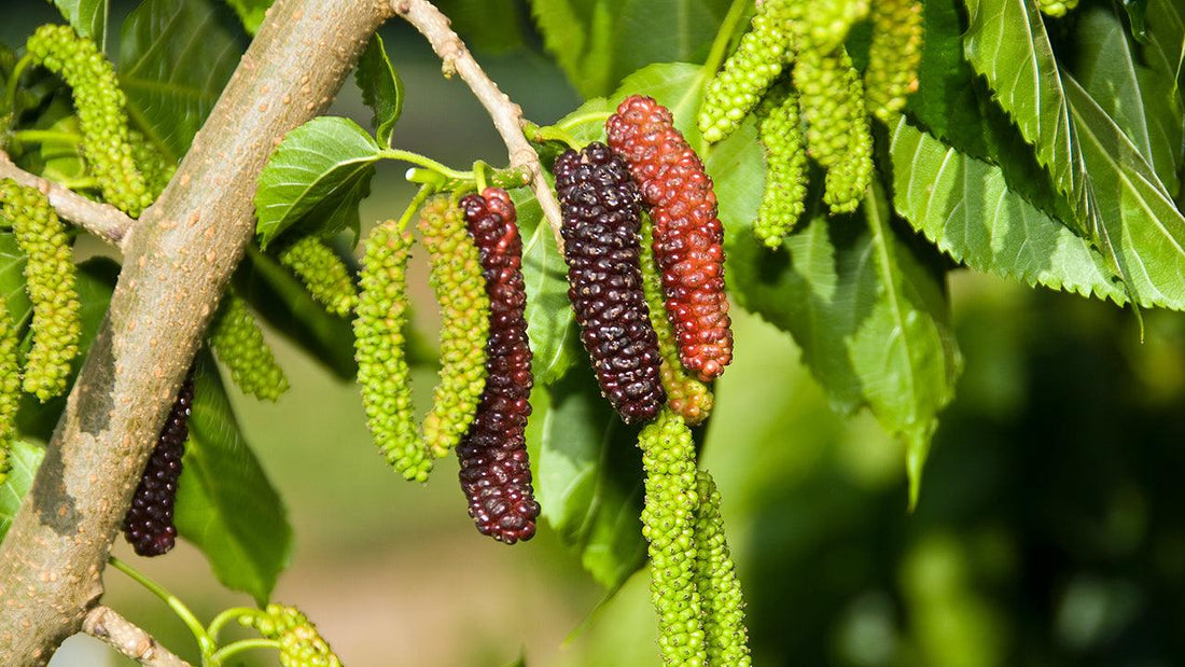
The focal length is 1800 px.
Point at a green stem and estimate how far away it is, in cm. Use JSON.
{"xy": [170, 603], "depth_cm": 42.9}
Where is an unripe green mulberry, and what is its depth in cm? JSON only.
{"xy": [455, 322], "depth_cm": 37.1}
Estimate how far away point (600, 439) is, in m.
0.499
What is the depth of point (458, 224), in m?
0.375
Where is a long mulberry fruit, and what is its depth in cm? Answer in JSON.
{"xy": [502, 383], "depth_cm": 38.6}
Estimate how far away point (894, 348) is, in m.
0.492
